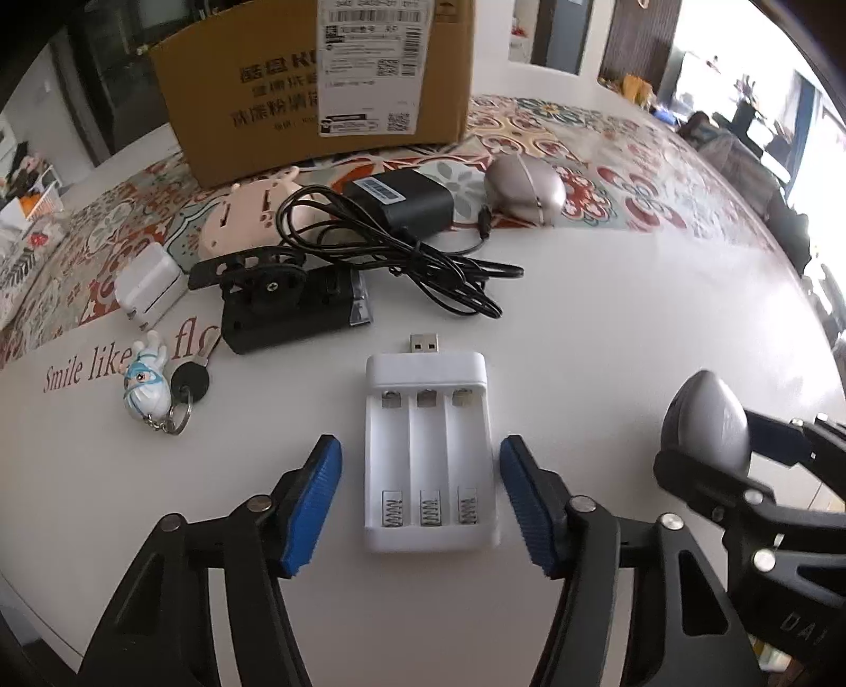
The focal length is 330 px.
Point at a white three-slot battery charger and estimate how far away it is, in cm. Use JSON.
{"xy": [430, 449], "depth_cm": 12.0}
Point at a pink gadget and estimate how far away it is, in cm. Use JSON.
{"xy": [244, 225], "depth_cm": 13.9}
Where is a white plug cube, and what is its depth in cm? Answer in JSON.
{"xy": [148, 283], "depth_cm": 13.4}
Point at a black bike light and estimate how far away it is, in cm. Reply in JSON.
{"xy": [288, 304], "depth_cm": 12.8}
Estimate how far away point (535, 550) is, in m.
0.074
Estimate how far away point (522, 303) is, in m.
0.157
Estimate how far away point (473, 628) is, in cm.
9.2
